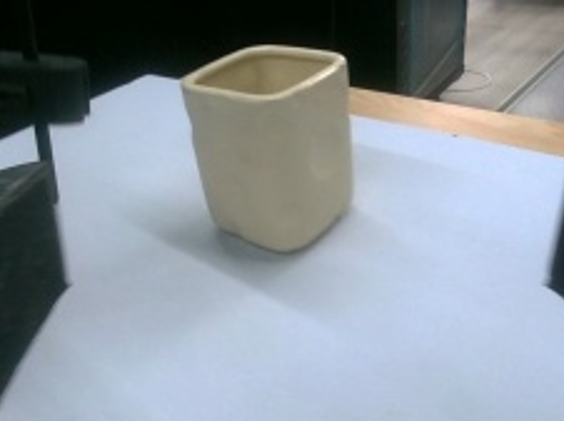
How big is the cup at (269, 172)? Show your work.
Real size: about 13.6 cm
Opposite edges: (263, 45), (273, 249)
Size in the image = sqrt((273 - 263)^2 + (249 - 45)^2) = 204 px
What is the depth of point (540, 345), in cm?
26.1
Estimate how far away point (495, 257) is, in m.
0.318
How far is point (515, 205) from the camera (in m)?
0.359
